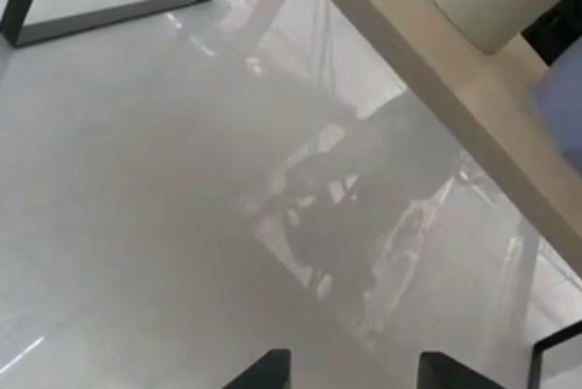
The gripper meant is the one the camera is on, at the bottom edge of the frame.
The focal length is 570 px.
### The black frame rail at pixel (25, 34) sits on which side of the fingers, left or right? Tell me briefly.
Should be left.

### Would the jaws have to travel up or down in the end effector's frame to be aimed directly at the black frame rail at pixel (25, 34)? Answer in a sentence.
Go up.

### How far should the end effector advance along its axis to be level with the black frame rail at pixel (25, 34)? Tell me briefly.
Estimated 193 mm.

